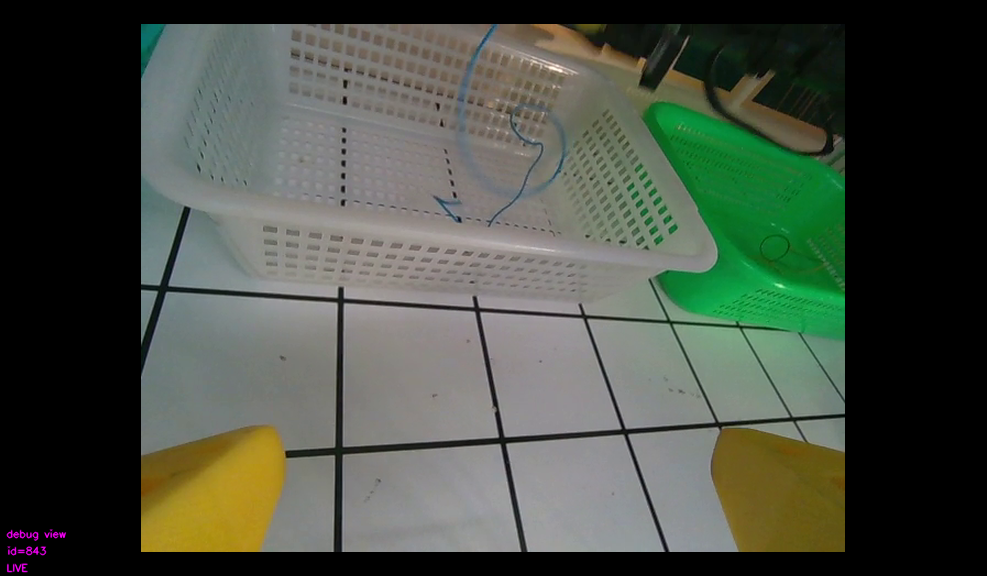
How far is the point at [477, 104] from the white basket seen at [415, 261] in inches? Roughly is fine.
10 inches
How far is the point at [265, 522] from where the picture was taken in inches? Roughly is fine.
3 inches
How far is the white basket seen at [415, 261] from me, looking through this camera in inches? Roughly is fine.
10 inches
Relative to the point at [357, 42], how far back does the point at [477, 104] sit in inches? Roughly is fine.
3 inches
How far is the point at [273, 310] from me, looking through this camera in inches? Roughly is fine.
11 inches
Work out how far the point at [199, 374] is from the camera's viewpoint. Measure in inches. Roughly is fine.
9 inches
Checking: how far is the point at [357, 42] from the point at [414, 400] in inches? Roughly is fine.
12 inches
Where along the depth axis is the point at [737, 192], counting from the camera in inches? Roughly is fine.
23 inches
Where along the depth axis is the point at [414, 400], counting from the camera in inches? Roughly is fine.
11 inches
